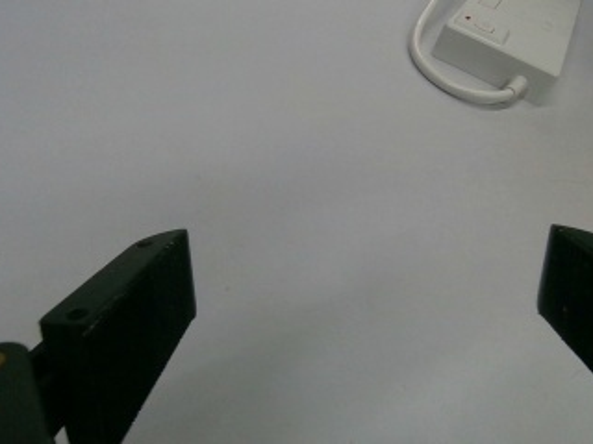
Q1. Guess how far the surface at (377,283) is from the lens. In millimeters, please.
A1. 166 mm.

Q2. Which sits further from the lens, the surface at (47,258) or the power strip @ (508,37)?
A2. The power strip @ (508,37).

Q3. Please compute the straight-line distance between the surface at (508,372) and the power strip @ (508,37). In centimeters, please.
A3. 24.0 cm.

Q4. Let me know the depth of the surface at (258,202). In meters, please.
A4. 0.183 m.

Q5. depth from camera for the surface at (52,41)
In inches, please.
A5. 9.1 in.

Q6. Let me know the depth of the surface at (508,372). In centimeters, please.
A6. 15.0 cm.

